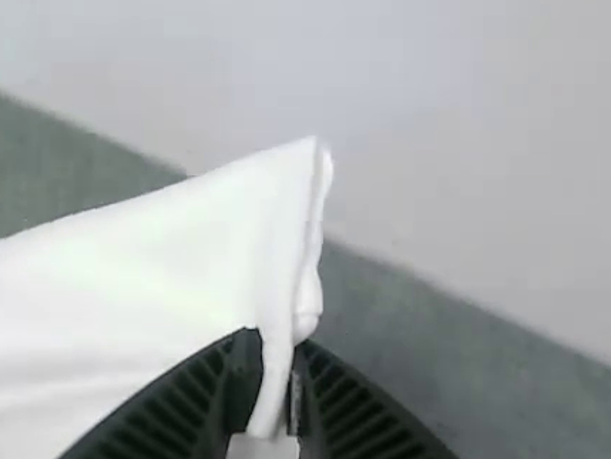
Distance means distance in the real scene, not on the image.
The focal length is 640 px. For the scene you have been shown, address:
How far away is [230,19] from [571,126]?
0.213m

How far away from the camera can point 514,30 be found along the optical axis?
0.349 metres

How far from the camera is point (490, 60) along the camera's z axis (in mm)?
365

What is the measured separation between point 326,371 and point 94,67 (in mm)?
383

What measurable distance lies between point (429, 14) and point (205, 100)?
0.162 metres

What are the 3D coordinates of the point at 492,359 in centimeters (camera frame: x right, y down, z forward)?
(14.1, 9.8, 48.1)

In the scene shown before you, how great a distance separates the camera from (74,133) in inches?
18.81

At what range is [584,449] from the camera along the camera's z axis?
46.1 cm

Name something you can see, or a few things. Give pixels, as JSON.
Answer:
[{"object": "white shirt", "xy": [74, 315]}]

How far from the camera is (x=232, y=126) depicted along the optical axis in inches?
17.61

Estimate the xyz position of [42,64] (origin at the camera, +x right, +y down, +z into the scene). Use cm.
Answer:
(-18.3, -11.4, 45.5)

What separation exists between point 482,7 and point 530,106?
0.068 metres

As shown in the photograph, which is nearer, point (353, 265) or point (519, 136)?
point (519, 136)

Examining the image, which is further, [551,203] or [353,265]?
[353,265]

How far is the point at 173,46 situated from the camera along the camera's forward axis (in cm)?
41.5

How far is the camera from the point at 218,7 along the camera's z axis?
1.266 ft

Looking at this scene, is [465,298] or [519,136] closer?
[519,136]

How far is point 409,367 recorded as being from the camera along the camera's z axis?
1.490 ft
